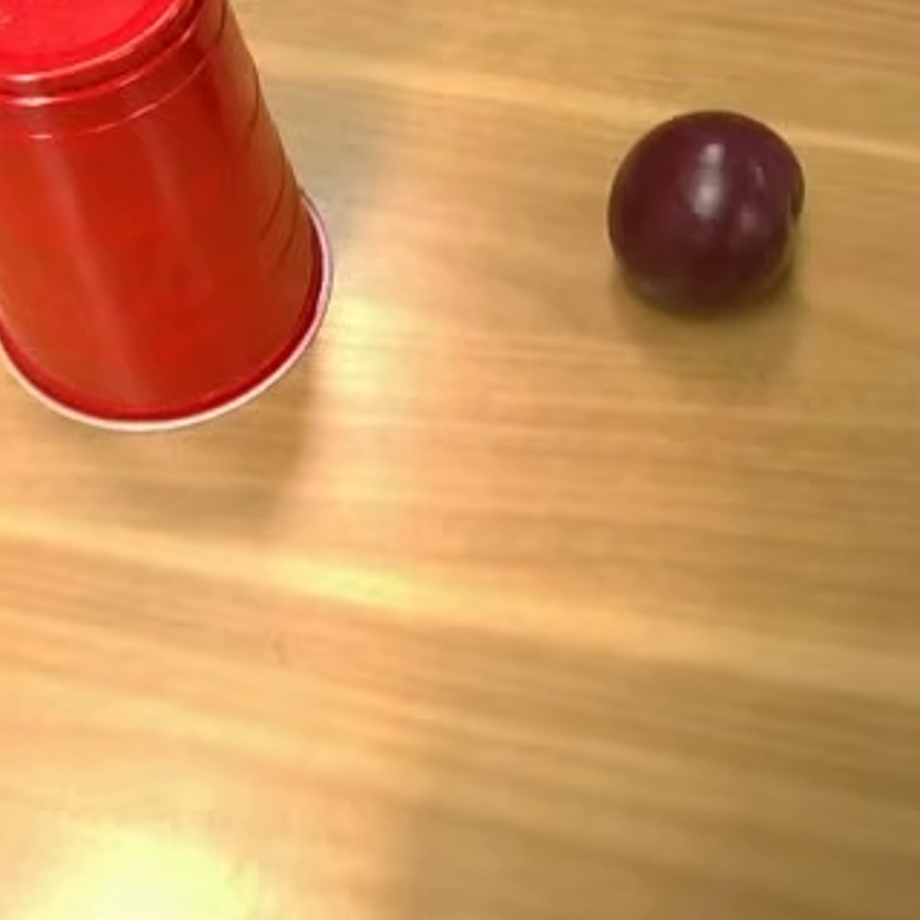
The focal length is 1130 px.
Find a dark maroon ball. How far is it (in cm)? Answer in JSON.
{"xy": [702, 211], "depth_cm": 28.2}
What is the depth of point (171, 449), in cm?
29.3
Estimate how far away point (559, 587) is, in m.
0.28
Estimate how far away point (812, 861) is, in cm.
25.2
